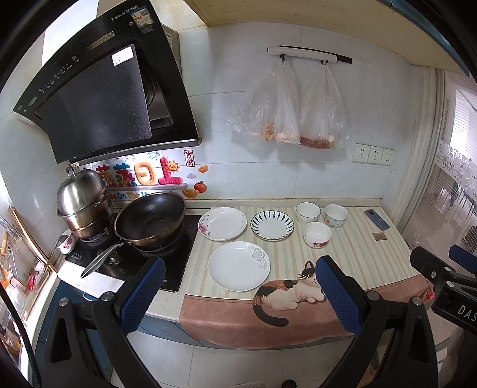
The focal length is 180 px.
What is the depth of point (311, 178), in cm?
79.2
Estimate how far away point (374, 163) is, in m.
0.702
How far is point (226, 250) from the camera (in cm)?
67.9
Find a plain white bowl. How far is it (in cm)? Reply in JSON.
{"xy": [309, 212], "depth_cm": 78.6}
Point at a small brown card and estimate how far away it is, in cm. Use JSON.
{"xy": [380, 236], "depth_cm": 65.9}
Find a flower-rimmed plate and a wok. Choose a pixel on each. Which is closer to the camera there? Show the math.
Flower-rimmed plate: at (239, 266), depth ~ 61.9 cm
Wok: at (154, 216), depth ~ 74.3 cm
Compare the depths: 61.9 < 74.3
Answer: flower-rimmed plate
